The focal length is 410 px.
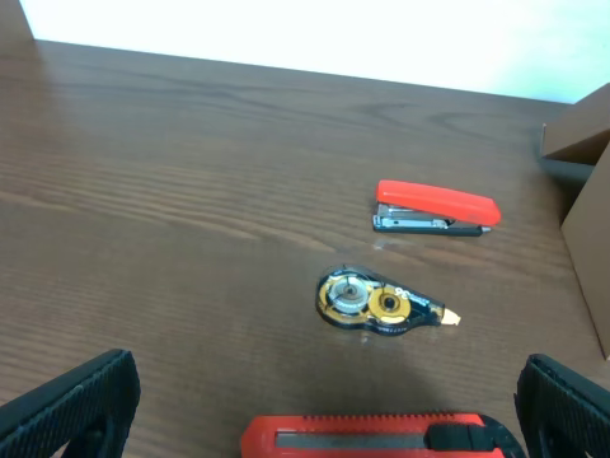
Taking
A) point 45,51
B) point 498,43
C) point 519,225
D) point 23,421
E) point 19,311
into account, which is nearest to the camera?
point 23,421

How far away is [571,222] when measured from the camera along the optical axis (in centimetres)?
33.6

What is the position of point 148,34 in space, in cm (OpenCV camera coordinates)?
(-22.6, -28.0, 60.5)

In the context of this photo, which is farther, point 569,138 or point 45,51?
point 45,51

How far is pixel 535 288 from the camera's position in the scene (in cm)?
30.2

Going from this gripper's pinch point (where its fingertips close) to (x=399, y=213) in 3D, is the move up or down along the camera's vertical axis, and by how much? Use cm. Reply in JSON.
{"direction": "up", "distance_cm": 4.7}

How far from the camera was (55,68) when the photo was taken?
1.894 ft

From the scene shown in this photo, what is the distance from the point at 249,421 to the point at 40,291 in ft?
0.58

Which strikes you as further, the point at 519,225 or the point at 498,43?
the point at 498,43

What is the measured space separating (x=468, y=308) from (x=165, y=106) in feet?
1.34

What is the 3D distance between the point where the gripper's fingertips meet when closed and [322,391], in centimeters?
15.9

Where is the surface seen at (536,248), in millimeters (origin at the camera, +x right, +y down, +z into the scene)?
(194, 16, 333)

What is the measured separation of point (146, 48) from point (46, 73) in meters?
0.14

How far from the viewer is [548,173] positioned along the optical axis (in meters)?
0.42

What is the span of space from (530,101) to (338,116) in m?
0.28

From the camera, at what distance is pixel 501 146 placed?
45.3 cm

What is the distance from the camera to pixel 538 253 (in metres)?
0.33

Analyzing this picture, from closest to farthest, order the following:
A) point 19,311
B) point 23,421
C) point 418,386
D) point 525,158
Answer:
point 23,421
point 418,386
point 19,311
point 525,158

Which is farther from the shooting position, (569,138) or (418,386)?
(569,138)

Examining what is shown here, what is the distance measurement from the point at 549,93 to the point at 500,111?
9.0 cm

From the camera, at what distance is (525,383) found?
0.297ft

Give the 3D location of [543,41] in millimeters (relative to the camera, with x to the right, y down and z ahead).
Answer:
(302, -238, 504)

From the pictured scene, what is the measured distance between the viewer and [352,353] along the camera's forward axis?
0.855ft

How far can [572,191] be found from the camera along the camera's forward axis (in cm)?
39.5

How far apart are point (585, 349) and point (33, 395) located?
0.31 meters

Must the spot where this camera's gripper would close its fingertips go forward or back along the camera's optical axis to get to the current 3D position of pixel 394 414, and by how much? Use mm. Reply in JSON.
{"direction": "forward", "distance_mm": 135}

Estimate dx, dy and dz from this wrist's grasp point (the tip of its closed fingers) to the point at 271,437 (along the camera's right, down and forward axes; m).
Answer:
(-0.021, 0.073, 0.118)
